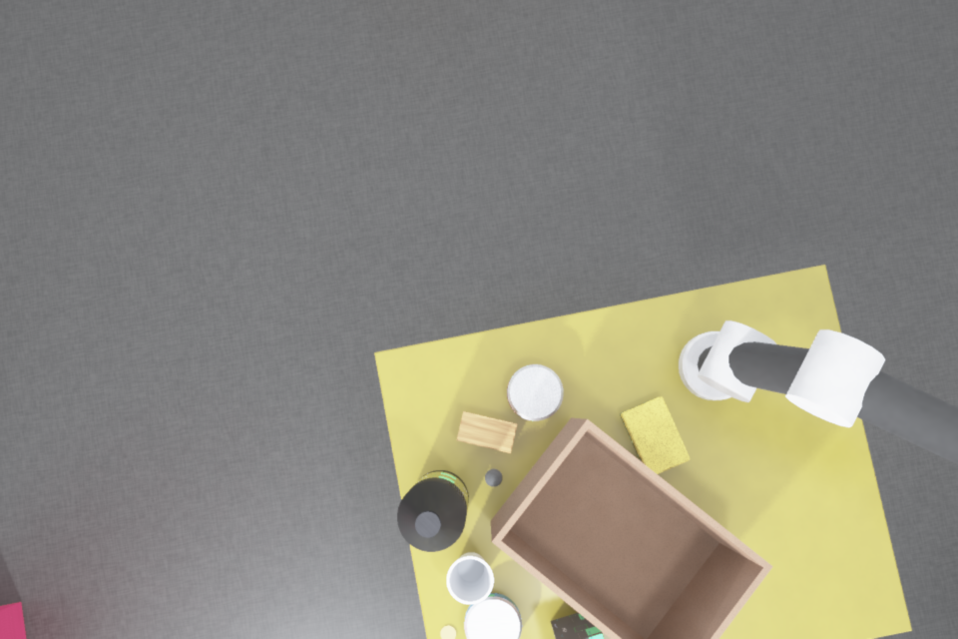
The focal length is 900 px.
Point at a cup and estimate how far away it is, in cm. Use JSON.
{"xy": [470, 579], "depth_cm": 136.0}
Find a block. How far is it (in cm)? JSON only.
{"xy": [487, 432], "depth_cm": 134.6}
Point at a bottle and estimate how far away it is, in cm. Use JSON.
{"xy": [434, 511], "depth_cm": 108.5}
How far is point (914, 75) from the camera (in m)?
2.211
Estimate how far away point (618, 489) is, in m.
1.373
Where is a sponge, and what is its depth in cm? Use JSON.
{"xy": [655, 435], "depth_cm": 135.8}
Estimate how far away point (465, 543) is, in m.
1.369
